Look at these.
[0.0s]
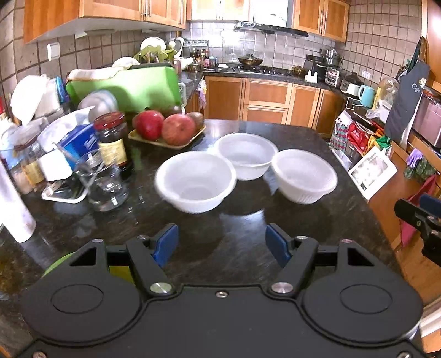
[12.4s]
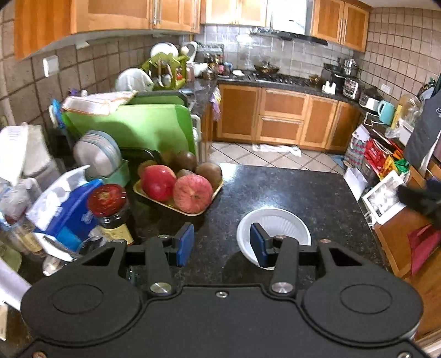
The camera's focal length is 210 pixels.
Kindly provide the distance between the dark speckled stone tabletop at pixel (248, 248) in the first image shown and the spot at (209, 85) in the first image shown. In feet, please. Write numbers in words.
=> Eight feet
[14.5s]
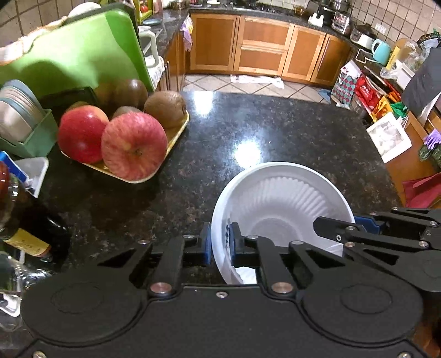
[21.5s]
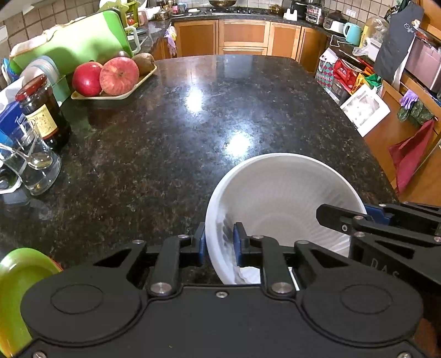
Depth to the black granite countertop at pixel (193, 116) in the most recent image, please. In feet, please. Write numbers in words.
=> One foot
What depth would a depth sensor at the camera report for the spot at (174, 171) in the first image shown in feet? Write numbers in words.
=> One foot
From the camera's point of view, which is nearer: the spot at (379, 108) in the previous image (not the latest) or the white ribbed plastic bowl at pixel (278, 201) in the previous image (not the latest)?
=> The white ribbed plastic bowl at pixel (278, 201) in the previous image (not the latest)
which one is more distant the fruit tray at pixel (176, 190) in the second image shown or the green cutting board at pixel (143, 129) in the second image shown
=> The green cutting board
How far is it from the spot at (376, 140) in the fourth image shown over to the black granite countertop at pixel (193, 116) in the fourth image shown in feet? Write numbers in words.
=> Five feet
